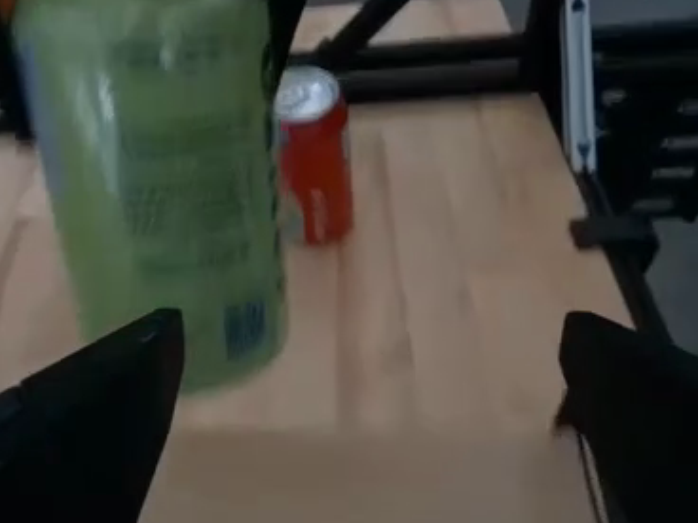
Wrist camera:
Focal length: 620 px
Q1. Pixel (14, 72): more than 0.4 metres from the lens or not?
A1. No

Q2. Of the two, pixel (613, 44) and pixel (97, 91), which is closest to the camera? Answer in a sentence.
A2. I'd say pixel (97, 91).

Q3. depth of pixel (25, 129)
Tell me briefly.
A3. Approximately 0.160 metres.

